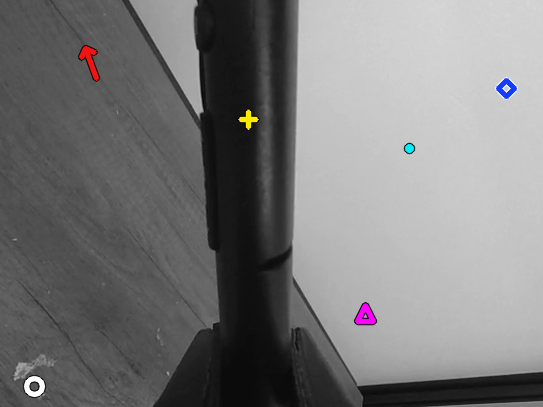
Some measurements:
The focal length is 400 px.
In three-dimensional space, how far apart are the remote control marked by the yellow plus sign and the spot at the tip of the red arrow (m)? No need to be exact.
0.32 m

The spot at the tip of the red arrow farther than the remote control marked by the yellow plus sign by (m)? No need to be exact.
0.26 m

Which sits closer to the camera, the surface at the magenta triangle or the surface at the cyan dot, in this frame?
the surface at the cyan dot

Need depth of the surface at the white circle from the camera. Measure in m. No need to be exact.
0.21 m

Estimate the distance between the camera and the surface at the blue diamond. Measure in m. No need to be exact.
0.38 m

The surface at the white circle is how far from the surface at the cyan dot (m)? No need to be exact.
0.40 m

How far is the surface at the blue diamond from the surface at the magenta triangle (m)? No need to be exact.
0.36 m

